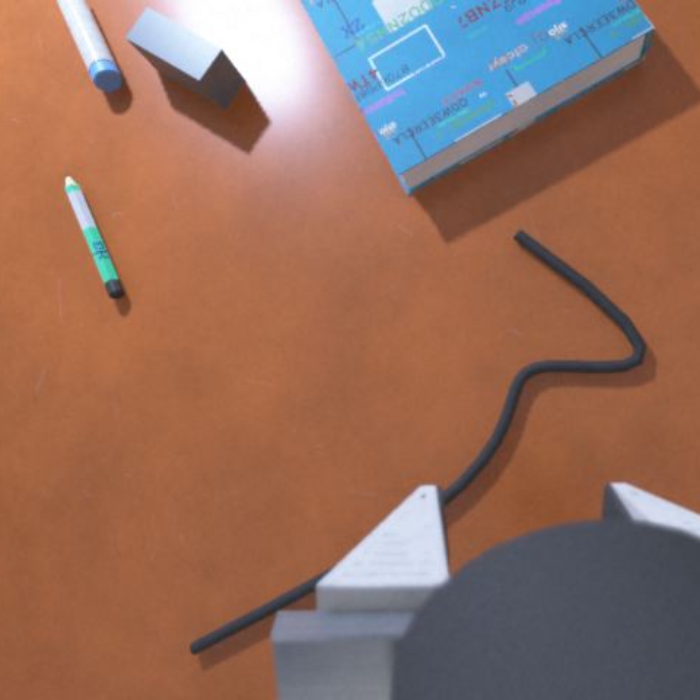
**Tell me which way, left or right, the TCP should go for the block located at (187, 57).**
left

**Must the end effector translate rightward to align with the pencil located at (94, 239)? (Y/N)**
N

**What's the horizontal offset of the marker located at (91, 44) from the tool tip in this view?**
left: 215 mm

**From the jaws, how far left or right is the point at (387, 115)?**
left: 37 mm

